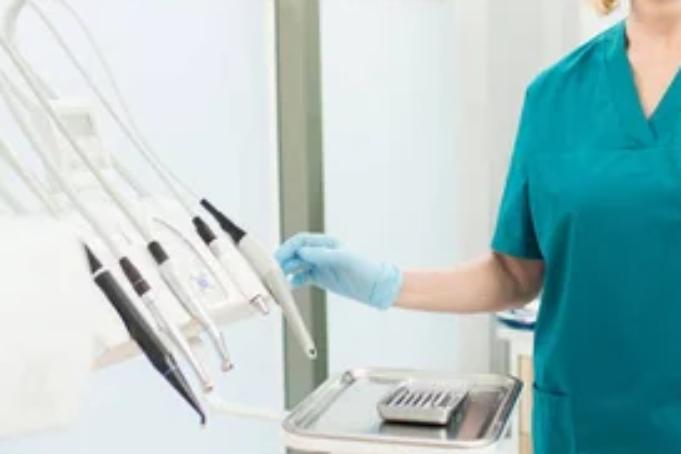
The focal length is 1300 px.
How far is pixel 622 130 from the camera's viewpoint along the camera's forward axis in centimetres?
159

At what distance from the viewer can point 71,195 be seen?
3.87ft

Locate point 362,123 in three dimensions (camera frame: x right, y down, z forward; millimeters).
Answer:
(52, -236, 2951)

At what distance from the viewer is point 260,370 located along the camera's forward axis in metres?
2.88

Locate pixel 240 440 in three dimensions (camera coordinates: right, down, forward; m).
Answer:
(-0.22, 0.46, 2.86)

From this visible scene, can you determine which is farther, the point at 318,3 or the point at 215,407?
the point at 318,3

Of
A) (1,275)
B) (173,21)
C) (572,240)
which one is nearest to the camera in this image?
(1,275)

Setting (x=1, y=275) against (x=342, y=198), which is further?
(x=342, y=198)

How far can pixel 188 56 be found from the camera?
8.87 ft

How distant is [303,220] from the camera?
2729 mm

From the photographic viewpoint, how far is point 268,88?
2829mm

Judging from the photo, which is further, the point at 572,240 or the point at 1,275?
the point at 572,240

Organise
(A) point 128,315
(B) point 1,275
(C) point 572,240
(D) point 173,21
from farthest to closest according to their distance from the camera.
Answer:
(D) point 173,21 → (C) point 572,240 → (A) point 128,315 → (B) point 1,275

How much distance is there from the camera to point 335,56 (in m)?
2.89

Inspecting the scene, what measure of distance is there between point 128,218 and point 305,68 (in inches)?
58.1

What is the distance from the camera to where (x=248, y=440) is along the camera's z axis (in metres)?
2.87

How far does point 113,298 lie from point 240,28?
176 centimetres

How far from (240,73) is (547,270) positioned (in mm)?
1292

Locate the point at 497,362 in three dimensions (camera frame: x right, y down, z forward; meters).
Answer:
(0.36, 0.32, 2.99)

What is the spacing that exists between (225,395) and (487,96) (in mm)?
872

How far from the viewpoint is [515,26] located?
2.87 meters

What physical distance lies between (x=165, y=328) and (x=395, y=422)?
0.30 meters

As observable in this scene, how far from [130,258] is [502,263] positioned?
29.2 inches
